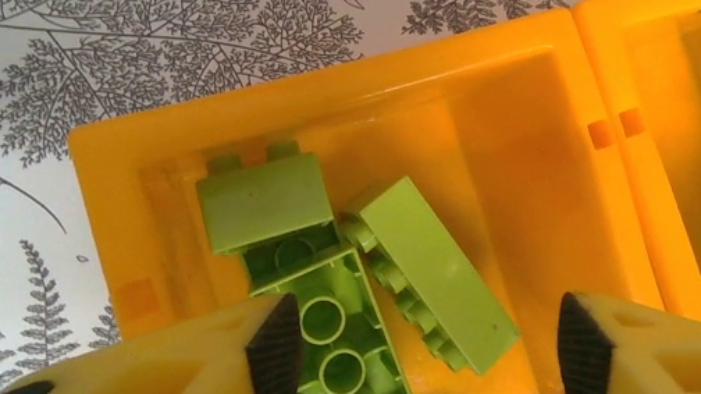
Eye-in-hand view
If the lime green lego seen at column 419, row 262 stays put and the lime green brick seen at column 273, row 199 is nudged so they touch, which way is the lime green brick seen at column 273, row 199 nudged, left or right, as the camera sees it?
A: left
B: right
B
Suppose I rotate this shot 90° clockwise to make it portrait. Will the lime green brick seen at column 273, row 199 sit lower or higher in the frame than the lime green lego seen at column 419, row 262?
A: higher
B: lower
A
